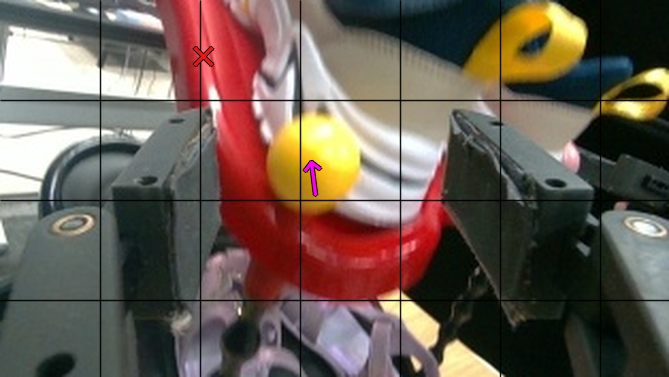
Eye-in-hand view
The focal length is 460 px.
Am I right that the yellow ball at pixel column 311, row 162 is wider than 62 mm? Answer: no
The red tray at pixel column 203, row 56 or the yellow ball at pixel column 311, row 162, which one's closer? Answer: The yellow ball, I think.
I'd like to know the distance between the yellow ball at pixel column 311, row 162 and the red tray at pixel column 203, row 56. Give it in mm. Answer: roughly 77 mm
